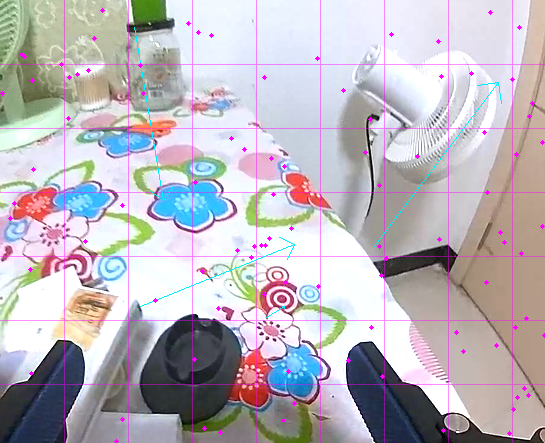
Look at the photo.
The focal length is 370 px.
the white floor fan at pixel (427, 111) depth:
63 cm
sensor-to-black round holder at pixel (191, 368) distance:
19 cm
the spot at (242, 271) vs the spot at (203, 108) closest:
the spot at (242, 271)
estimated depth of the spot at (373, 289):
27 cm
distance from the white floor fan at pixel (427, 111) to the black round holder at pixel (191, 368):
62 cm
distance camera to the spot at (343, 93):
78 cm
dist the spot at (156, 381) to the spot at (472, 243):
128 cm
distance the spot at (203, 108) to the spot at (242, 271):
35 cm
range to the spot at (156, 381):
19 cm
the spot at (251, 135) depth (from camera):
46 cm
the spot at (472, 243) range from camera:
119 cm
